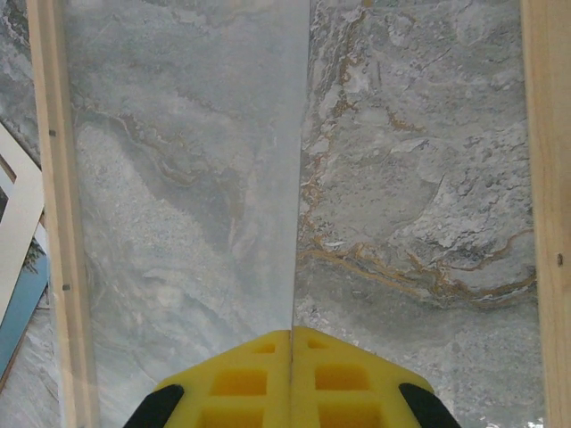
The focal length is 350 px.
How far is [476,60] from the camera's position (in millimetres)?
142

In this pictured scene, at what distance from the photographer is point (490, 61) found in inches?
5.52

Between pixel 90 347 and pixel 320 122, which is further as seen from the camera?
pixel 90 347

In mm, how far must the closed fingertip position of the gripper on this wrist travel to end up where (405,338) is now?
91

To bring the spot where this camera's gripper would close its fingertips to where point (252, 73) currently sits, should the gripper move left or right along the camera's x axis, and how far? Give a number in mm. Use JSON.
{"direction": "left", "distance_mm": 20}

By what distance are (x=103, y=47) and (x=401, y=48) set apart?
214 mm

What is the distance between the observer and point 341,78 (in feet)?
0.558

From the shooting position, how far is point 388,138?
0.528 ft

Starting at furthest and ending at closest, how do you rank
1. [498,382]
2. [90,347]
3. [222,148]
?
1. [90,347]
2. [222,148]
3. [498,382]

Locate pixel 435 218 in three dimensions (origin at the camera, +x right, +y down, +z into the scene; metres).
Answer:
(0.066, 0.002, 0.153)

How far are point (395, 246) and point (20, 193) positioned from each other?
0.331 meters

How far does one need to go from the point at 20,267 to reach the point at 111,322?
0.421 feet

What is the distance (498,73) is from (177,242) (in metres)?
0.196

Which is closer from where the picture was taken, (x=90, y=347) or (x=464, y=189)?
(x=464, y=189)

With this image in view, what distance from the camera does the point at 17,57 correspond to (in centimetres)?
30.6

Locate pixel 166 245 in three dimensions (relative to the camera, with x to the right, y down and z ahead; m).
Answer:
(-0.080, 0.021, 0.232)

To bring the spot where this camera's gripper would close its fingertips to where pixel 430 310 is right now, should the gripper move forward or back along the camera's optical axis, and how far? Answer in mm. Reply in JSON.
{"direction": "forward", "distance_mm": 63}

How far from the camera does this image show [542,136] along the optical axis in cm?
13.3

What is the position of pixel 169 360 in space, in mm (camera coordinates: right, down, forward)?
(-81, 100, 237)

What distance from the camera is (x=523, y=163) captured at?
0.449 feet

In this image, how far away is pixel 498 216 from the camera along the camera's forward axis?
0.466 ft

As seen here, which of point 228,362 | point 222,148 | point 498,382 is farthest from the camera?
point 222,148

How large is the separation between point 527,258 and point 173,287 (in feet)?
0.649

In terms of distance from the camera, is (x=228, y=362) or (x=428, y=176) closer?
(x=228, y=362)

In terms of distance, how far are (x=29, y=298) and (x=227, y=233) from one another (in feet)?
0.772

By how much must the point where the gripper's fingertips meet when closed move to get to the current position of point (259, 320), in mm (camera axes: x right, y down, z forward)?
(-17, 26, 107)

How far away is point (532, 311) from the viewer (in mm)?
138
